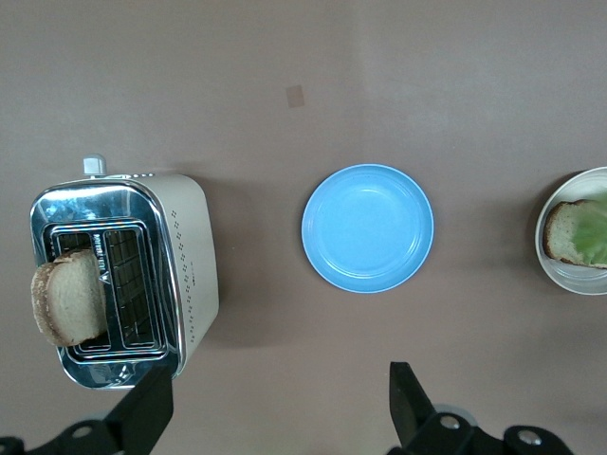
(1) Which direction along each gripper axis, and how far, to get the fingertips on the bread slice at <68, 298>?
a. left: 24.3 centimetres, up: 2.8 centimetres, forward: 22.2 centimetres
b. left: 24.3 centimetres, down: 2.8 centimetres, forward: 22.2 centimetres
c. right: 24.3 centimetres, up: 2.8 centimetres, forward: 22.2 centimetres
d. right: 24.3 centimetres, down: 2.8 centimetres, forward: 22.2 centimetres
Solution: b. left: 24.3 centimetres, down: 2.8 centimetres, forward: 22.2 centimetres
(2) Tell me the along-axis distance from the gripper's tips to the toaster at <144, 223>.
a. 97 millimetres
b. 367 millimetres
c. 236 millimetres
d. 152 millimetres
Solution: c. 236 millimetres
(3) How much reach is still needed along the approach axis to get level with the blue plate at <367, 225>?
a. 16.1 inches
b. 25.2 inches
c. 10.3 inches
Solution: a. 16.1 inches
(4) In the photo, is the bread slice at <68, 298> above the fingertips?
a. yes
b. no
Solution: a. yes
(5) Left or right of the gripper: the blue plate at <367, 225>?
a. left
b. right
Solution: b. right
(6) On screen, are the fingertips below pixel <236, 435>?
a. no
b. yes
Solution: a. no
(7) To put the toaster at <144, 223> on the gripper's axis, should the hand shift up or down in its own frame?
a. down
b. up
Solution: b. up
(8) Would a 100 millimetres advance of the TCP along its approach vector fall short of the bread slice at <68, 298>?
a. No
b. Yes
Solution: b. Yes
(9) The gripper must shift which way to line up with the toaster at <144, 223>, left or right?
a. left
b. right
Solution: a. left
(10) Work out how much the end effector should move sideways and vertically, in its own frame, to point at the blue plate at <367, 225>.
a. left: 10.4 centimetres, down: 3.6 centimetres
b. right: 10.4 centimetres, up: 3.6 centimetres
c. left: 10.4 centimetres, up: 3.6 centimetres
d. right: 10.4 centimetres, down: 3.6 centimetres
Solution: b. right: 10.4 centimetres, up: 3.6 centimetres
